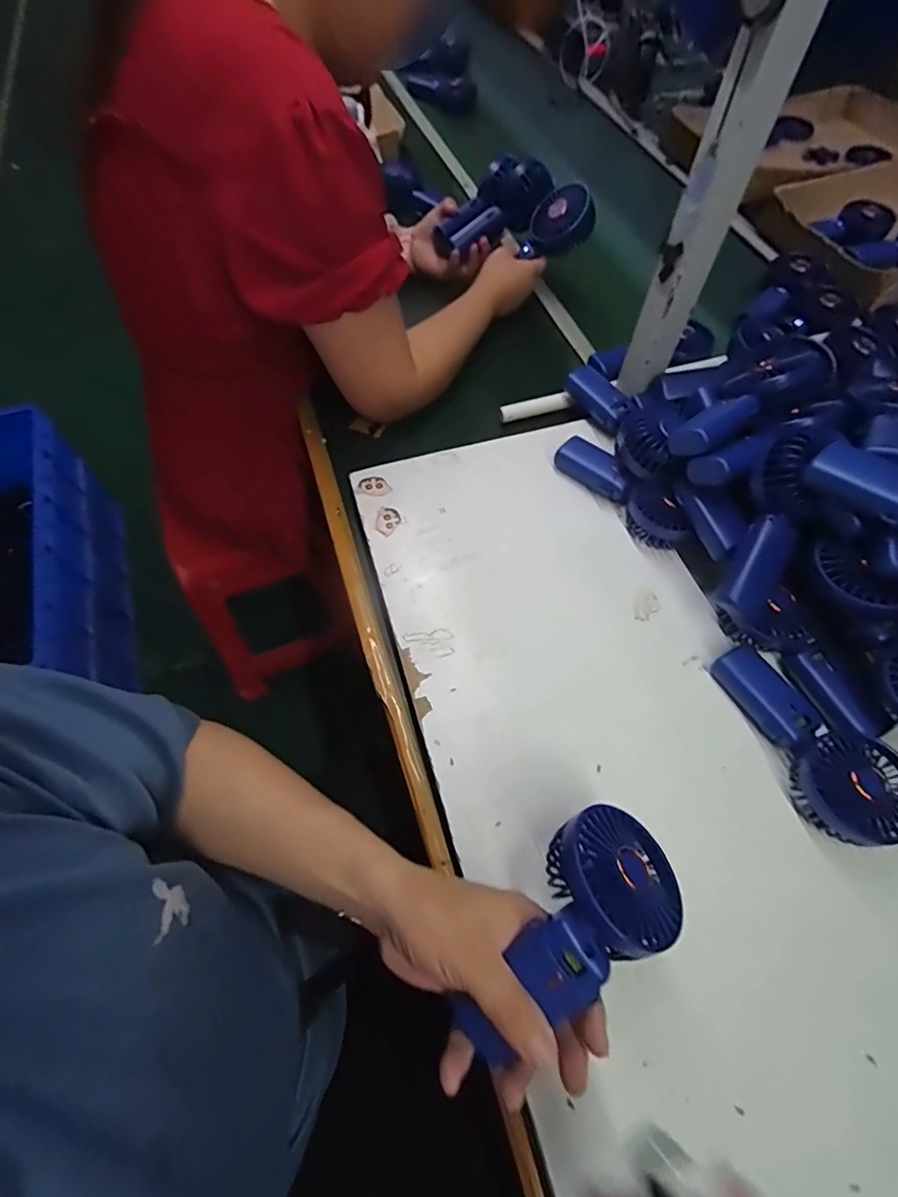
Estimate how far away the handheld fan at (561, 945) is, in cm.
31.3
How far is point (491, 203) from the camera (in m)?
0.728
